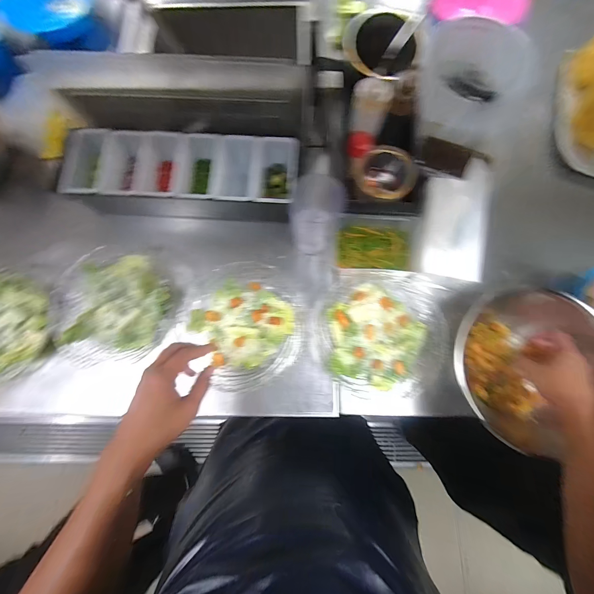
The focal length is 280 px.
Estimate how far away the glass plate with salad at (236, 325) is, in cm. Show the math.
Endpoints: (242, 262), (242, 391)
Real size ≈ 25.7 cm
Size in the image = 391 − 262 = 129 px
Distance from the camera = focal length × real size / size in the image = 280 × 25.7 / 129 = 55.8 cm
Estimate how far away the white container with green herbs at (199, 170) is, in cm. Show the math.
Endpoints: (196, 134), (196, 198)
Real size ≈ 13.4 cm
Size in the image = 198 − 134 = 64 px
Distance from the camera = focal length × real size / size in the image = 280 × 13.4 / 64 = 58.6 cm
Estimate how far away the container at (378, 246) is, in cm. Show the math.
Endpoints: (339, 238), (414, 238)
Real size ≈ 15.6 cm
Size in the image = 414 − 339 = 75 px
Distance from the camera = focal length × real size / size in the image = 280 × 15.6 / 75 = 58.2 cm
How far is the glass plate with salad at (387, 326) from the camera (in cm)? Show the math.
Endpoints: (312, 330), (447, 330)
Real size ≈ 26.6 cm
Size in the image = 447 − 312 = 135 px
Distance from the camera = focal length × real size / size in the image = 280 × 26.6 / 135 = 55.2 cm
